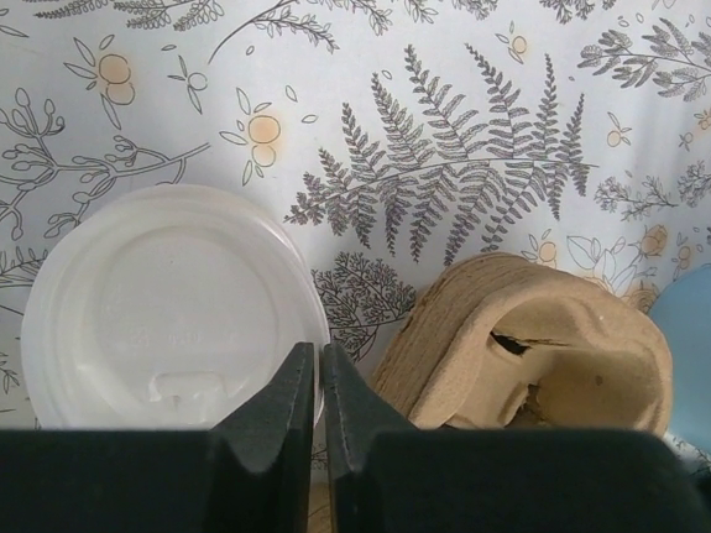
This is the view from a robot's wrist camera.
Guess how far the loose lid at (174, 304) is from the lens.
17.9 centimeters or so.
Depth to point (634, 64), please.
About 27.4 centimeters.
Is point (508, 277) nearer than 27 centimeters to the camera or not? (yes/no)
yes
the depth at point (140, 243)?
Roughly 17.6 centimeters from the viewpoint.
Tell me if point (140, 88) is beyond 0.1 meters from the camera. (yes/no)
yes
